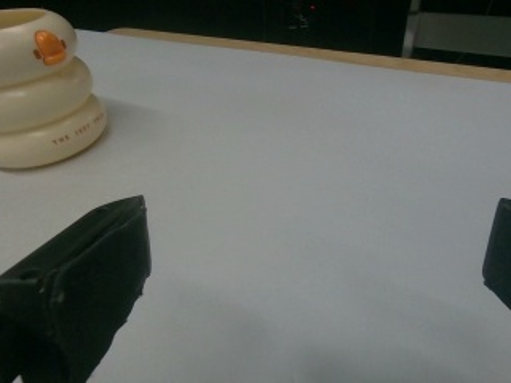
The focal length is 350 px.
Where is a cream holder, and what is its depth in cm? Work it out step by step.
Location: (7, 109)
Edge pixels: (15, 85), (26, 127)
Apparent size = sqrt((26 - 15)^2 + (127 - 85)^2) = 43 px
Real size ≈ 2.9 cm
Depth = focal length * real size / apparent size = 350 * 2.9 / 43 = 23.6 cm
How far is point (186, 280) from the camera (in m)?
0.185
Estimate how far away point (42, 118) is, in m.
0.251
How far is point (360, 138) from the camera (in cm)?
28.6
